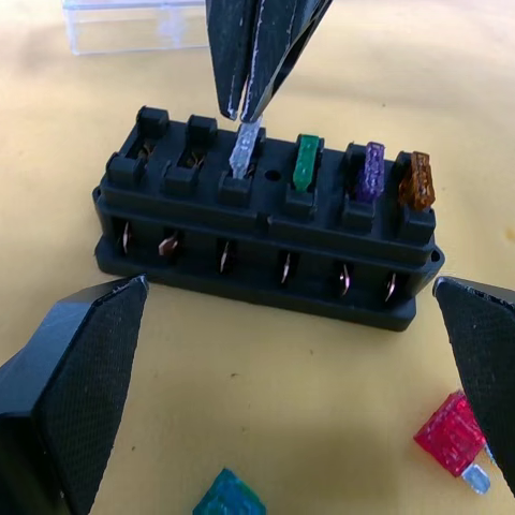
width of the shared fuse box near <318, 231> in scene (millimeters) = 51
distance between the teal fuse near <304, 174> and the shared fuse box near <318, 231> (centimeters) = 1.5
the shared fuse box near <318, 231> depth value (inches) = 4.4
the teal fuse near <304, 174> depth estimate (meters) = 0.111
